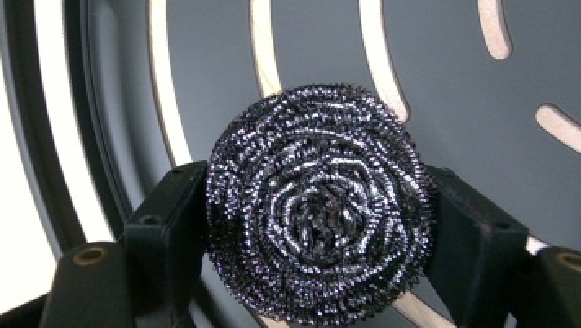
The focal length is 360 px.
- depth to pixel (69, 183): 13.9 centimeters.
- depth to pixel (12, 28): 9.9 centimeters.
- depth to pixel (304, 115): 7.4 centimeters.
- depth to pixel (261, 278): 7.3 centimeters.
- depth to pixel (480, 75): 12.8 centimeters.
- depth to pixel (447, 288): 7.7 centimeters.
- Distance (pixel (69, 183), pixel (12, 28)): 6.3 centimeters.
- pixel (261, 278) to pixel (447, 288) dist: 4.0 centimeters.
